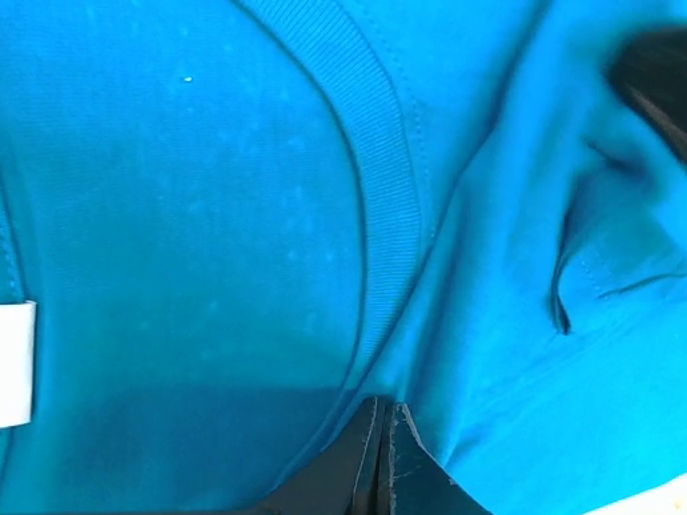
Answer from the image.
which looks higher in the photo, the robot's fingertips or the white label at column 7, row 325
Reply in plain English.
The white label at column 7, row 325 is higher in the photo.

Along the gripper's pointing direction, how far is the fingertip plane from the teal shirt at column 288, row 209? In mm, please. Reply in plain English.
Ignoring sideways offset, the teal shirt at column 288, row 209 is ahead of the fingertips along the approach axis by 22 millimeters.

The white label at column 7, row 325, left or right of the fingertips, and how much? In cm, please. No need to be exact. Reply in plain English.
Seen from the wrist camera, the white label at column 7, row 325 is offset from the fingertips by 7 centimeters left.

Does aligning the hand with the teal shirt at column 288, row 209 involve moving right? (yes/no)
no

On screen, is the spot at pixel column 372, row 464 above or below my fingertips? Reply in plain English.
In the picture, the spot at pixel column 372, row 464 is below the fingertips.

